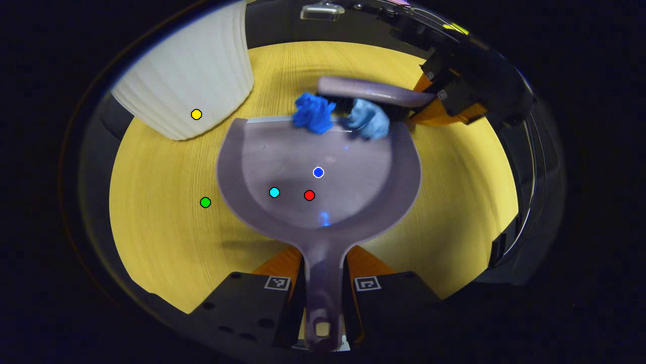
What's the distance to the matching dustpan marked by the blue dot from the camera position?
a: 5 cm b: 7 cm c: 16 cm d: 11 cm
c
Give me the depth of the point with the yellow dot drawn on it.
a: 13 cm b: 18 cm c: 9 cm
a
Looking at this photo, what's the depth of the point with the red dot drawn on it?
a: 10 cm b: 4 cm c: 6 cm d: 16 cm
d
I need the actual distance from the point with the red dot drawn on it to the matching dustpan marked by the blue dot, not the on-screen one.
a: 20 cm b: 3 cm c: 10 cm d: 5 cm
b
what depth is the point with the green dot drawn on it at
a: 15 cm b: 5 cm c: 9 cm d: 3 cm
a
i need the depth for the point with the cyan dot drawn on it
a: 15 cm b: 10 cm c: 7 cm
a
